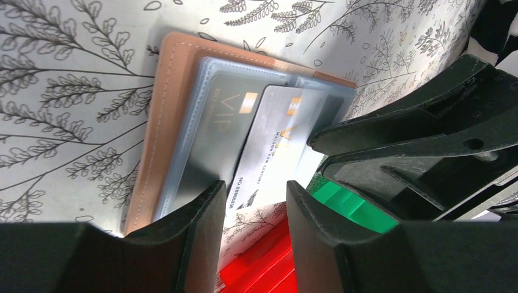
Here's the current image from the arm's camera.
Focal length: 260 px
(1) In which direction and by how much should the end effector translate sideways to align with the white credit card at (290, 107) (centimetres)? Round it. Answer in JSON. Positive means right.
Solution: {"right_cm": 2}
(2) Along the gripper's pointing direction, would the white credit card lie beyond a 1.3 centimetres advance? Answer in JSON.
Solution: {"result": true}
